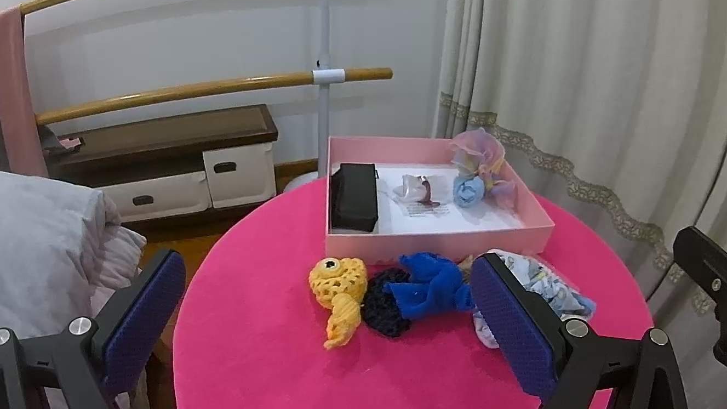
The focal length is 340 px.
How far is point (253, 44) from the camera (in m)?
1.528
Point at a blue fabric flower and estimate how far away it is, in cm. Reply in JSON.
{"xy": [467, 191], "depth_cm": 43.9}
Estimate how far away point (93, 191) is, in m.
0.552
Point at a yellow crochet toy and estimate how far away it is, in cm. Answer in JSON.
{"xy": [338, 289], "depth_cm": 30.8}
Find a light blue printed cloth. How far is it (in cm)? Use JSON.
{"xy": [552, 291], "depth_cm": 26.1}
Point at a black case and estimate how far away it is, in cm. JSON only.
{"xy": [352, 197], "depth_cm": 44.2}
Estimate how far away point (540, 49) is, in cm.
115.0
